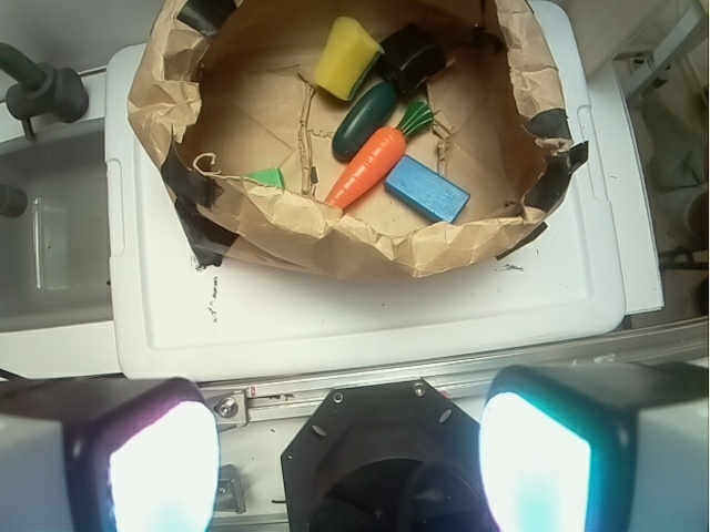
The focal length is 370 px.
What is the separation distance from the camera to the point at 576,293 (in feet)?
0.936

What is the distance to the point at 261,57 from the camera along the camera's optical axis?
0.310 meters

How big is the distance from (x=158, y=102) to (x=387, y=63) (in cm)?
17.2

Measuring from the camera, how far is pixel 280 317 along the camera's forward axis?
0.293m

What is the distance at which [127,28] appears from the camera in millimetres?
302

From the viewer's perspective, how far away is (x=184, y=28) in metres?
0.208

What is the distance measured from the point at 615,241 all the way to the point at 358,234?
238mm

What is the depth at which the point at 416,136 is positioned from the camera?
301mm

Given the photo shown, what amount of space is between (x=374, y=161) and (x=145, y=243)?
20.0 cm

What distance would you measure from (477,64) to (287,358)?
0.955ft

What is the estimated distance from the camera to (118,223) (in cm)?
30.3

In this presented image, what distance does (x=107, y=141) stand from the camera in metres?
0.310

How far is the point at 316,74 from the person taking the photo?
0.287m

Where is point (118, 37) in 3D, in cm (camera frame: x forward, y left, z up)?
(30.8, 19.8, 21.2)

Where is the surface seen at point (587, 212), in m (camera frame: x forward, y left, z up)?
(0.290, -0.205, 0.049)

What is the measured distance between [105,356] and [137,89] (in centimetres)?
21.4

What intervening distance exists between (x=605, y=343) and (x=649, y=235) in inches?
3.91

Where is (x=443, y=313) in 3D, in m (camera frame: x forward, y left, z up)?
(0.289, -0.084, -0.033)
